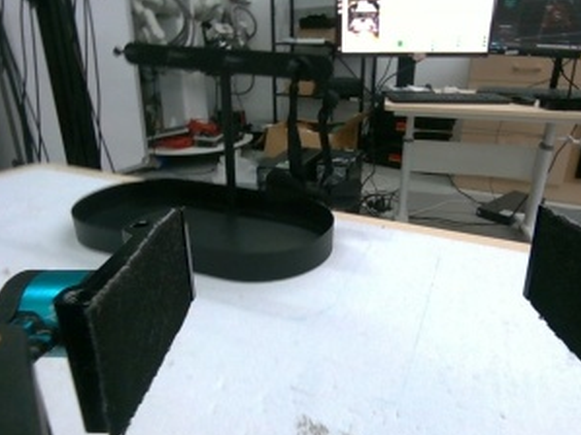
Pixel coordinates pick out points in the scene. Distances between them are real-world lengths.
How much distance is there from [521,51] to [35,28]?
6.010 ft

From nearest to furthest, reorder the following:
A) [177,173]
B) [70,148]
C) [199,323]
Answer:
[199,323]
[70,148]
[177,173]

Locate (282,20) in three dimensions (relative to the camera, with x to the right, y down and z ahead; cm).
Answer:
(-5.8, -157.1, 334.4)

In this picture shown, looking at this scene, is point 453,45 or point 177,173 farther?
point 177,173

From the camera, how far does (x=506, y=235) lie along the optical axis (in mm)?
1936

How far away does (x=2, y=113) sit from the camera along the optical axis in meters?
1.967

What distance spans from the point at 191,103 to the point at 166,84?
0.218 meters

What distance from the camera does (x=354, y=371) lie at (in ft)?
0.908

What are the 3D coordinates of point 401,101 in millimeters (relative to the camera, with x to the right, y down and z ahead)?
(392, -409, 1467)

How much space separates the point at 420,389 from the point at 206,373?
0.137 meters

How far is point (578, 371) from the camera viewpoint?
0.269 m

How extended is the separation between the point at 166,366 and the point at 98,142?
4.575 feet

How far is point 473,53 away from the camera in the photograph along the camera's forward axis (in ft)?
5.375

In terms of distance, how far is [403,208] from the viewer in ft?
6.474

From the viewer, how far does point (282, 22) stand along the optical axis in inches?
131.86

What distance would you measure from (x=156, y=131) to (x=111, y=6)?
103.8cm

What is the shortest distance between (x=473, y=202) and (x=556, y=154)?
0.525 meters

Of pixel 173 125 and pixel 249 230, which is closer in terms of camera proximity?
pixel 249 230

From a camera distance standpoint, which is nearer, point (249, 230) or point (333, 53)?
point (249, 230)

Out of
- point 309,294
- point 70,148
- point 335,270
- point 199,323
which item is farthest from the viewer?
point 70,148

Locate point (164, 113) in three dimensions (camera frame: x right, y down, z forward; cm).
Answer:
(-93.9, -77.9, 320.6)

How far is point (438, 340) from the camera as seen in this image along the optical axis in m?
0.303

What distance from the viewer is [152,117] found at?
3137mm
